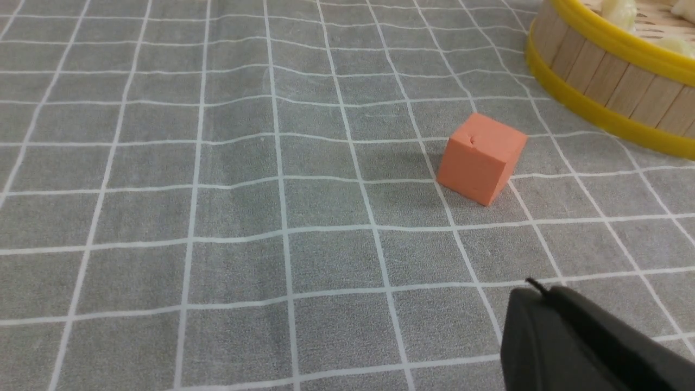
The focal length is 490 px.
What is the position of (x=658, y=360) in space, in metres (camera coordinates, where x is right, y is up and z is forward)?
(0.054, -0.028, 0.086)

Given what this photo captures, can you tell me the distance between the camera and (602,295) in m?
0.258

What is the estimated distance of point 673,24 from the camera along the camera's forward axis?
452 millimetres

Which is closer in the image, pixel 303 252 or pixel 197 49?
pixel 303 252

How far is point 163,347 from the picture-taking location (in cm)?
21.0

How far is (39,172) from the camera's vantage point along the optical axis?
27.1 cm

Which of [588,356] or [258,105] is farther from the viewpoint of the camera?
[258,105]

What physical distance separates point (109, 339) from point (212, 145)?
13.3cm

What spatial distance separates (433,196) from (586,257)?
3.57 inches

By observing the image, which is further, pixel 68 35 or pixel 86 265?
pixel 68 35

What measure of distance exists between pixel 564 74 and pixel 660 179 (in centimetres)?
10.5

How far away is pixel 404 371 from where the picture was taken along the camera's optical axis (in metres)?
0.215

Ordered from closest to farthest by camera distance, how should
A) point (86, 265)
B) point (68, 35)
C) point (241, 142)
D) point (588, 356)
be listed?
point (588, 356)
point (86, 265)
point (241, 142)
point (68, 35)

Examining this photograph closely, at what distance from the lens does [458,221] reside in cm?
28.3

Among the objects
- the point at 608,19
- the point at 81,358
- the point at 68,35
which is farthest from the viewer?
the point at 608,19

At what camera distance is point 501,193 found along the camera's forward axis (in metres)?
0.304

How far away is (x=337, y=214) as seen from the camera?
0.899 feet

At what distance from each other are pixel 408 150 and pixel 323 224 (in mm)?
89

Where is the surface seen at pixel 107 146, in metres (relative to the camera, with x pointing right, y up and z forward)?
(-0.144, 0.033, 0.293)

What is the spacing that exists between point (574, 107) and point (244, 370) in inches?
12.14

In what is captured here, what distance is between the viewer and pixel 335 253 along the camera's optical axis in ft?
0.837

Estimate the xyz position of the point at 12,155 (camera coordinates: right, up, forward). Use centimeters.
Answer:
(-19.1, 2.6, 27.8)

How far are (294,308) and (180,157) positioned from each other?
0.124 meters
